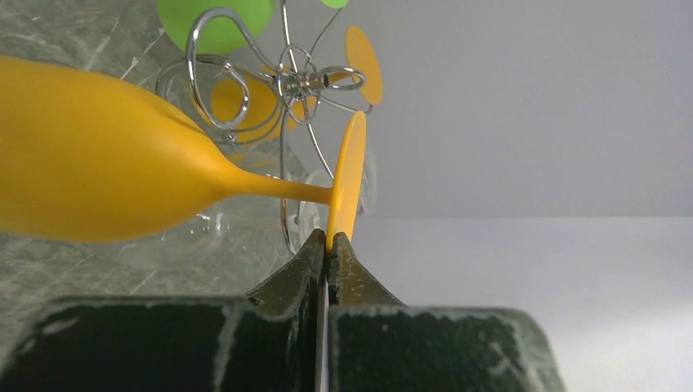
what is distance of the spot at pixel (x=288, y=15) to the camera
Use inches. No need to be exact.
22 in
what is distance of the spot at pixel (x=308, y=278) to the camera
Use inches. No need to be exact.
4 in
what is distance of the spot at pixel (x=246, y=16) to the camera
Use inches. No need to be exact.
12 in
